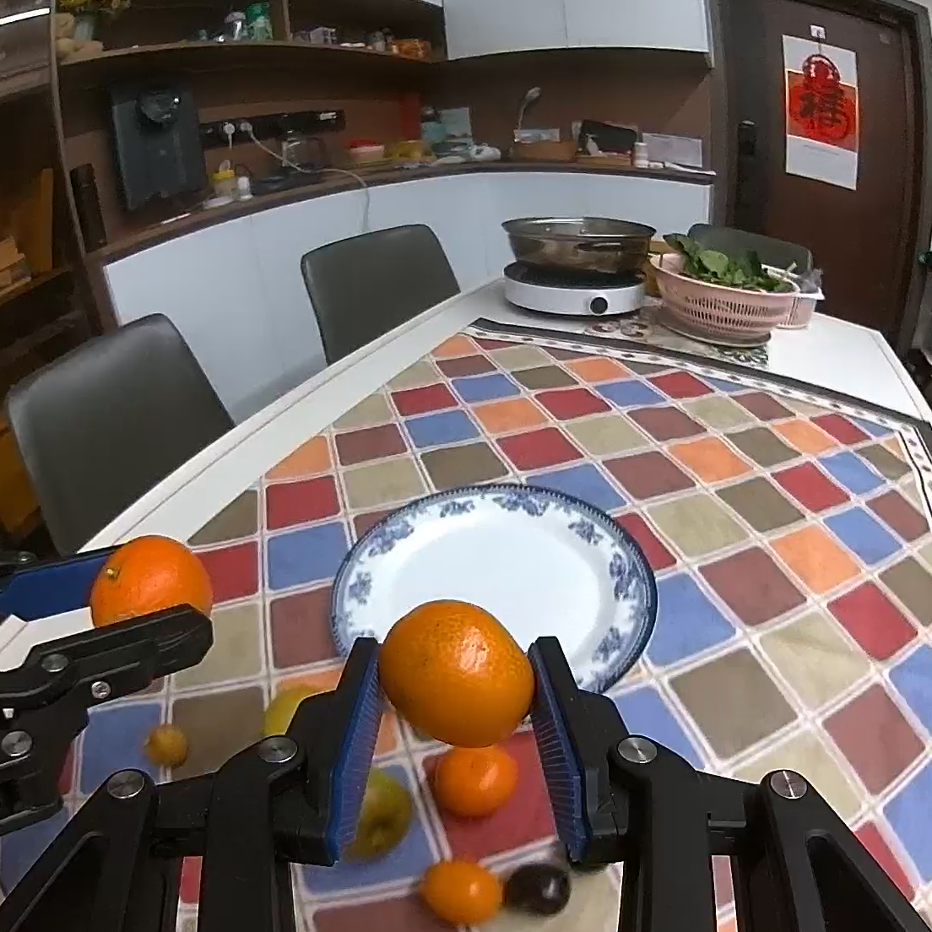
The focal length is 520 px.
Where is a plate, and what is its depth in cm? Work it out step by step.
Location: (539, 557)
Edges: (345, 557), (656, 602)
Size in pixels = √((656 − 345)² + (602 − 557)²) = 314 px
True size ≈ 22.0 cm
Distance = focal length × true size / size in pixels = 520 × 22.0 / 314 = 36.4 cm
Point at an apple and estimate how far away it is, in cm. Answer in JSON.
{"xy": [384, 816], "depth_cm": 20.4}
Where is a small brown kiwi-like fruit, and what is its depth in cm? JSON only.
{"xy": [168, 748], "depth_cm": 24.6}
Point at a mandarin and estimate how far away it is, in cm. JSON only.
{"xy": [454, 671], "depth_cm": 10.1}
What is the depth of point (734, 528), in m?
0.384
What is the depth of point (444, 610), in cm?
11.1
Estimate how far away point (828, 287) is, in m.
1.678
